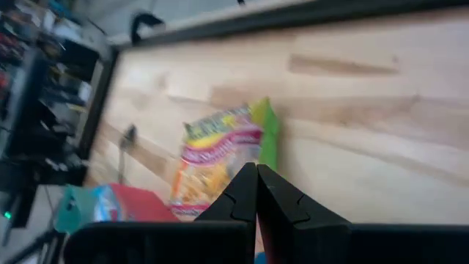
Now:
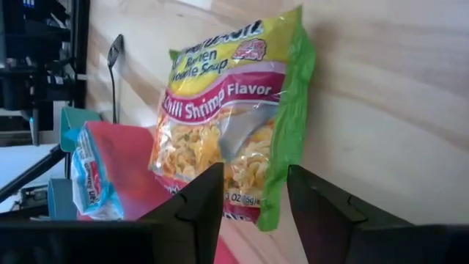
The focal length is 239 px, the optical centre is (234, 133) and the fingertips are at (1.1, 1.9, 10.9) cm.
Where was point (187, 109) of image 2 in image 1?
[203, 156]
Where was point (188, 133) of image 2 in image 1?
[203, 171]
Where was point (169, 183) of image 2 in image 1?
[188, 209]
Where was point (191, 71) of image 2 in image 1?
[205, 132]
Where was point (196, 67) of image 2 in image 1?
[208, 130]
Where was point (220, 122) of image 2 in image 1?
[227, 159]
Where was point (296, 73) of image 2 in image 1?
[269, 130]
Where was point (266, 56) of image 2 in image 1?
[252, 121]
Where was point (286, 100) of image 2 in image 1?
[265, 145]
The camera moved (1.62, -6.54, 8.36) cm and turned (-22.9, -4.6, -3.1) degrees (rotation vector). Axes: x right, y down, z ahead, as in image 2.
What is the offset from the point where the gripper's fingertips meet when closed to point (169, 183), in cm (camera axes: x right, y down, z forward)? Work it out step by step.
Match in image 1: (188, 209)
Lens distortion: small
Without the rotation = (188, 209) rotated by (22.9, 4.6, 3.1) degrees = (208, 109)
Shift in y = 109 - 183 = -74 px
Pixels from centre = 109 - 133 = -24 px
Depth = (focal length · move down - pixels from centre · move ahead) / shift = (239 · (-6.54) - (-24) · 8.36) / (-74) = (-1563.06 - (-200.64)) / (-74) = -1362.42 / (-74) = 18.4 cm
Right of the camera = (x - centre x) · depth / focal length = (169 - 234) · 18.4 / 239 = -5.0 cm
Down from the camera = (y - centre y) · depth / focal length = (183 - 133) · 18.4 / 239 = 3.8 cm
Offset = (right, down, depth) - fingertips = (-5.0, 3.8, 18.4) - (1.1, 1.9, 10.9) = (-6.1, 1.9, 7.5) cm
Between the fingers? no
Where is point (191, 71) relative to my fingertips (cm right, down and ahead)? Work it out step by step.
Match in image 1: (205, 132)
Lens distortion: small
Without the rotation = (205, 132) rotated by (22.9, 4.6, 3.1) degrees = (226, 30)
Shift in y = 30 - 71 = -41 px
Pixels from centre = 30 - 133 = -103 px
Depth = (focal length · move down - pixels from centre · move ahead) / shift = (239 · (-6.54) - (-103) · 8.36) / (-41) = (-1563.06 - (-861.08)) / (-41) = -701.98 / (-41) = 17.1 cm
Right of the camera = (x - centre x) · depth / focal length = (191 - 234) · 17.1 / 239 = -3.1 cm
Down from the camera = (y - centre y) · depth / focal length = (71 - 133) · 17.1 / 239 = -4.4 cm
Offset = (right, down, depth) - fingertips = (-3.1, -4.4, 17.1) - (1.1, 1.9, 10.9) = (-4.2, -6.3, 6.2) cm
Between the fingers? no
